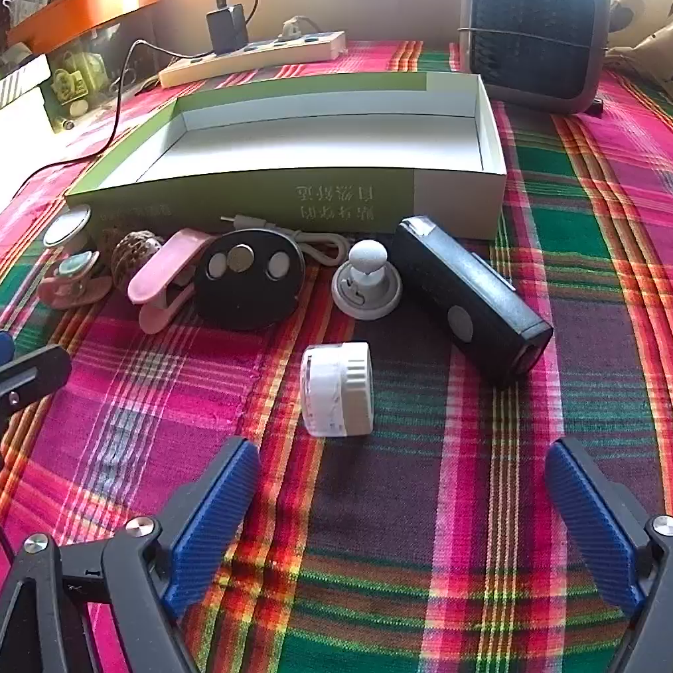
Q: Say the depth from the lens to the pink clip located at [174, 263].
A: Around 14.7 cm
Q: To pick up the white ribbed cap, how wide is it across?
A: Around 2.0 cm
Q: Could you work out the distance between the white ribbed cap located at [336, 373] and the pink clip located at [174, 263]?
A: Around 9.2 cm
